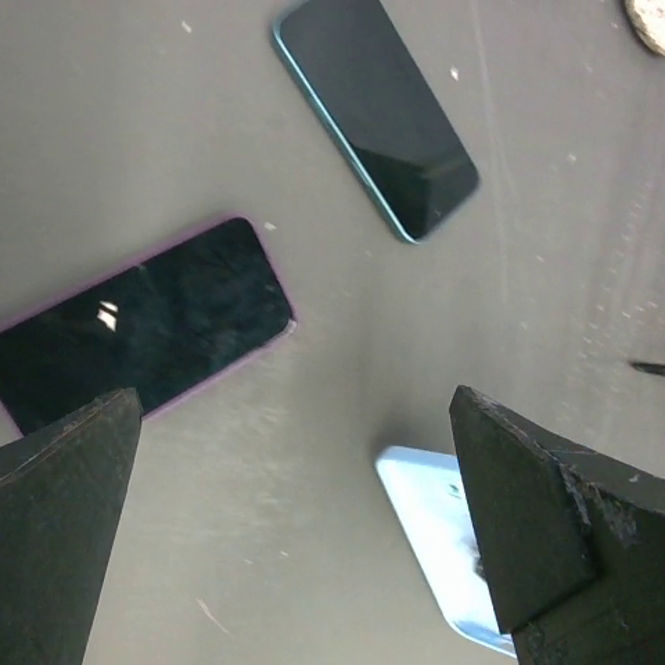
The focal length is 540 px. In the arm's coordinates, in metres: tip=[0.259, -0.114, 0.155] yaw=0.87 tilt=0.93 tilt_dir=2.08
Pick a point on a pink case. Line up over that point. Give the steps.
Pink case: at (214, 222)
Spot straight below the gripper: (179, 366)
Gap right in the image ≈ 0.019 m
Gap up in the image ≈ 0.074 m
Image right, in the arm's axes = (cos(yaw), sin(yaw)) = (cos(0.87), sin(0.87)) = (0.645, 0.764)
Image up, in the arm's axes = (-sin(yaw), cos(yaw)) = (-0.764, 0.645)
Move = gap right · image right + gap up · image up = 0.019 · (0.645, 0.764) + 0.074 · (-0.764, 0.645) = (-0.044, 0.062) m
New position = tip + move = (0.259, -0.114) + (-0.044, 0.062) = (0.215, -0.052) m
Length of the move = √((-0.044)² + 0.062²) = 0.076 m
Lined up before moving (within 0.02 m)? 0.076 ≥ 0.02, so no
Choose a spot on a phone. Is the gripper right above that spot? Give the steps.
Phone: at (342, 49)
Spot straight below the gripper: (179, 366)
Gap right in the image ≈ 0.091 m
Gap up in the image ≈ 0.173 m
Image right, in the arm's axes = (cos(yaw), sin(yaw)) = (cos(0.87), sin(0.87)) = (0.645, 0.764)
Image up, in the arm's axes = (-sin(yaw), cos(yaw)) = (-0.764, 0.645)
Move = gap right · image right + gap up · image up = 0.091 · (0.645, 0.764) + 0.173 · (-0.764, 0.645) = (-0.073, 0.181) m
New position = tip + move = (0.259, -0.114) + (-0.073, 0.181) = (0.186, 0.067) m
Length of the move = √((-0.073)² + 0.181²) = 0.195 m
Lined up (within 0.02 m)? 0.195 ≥ 0.02, so no
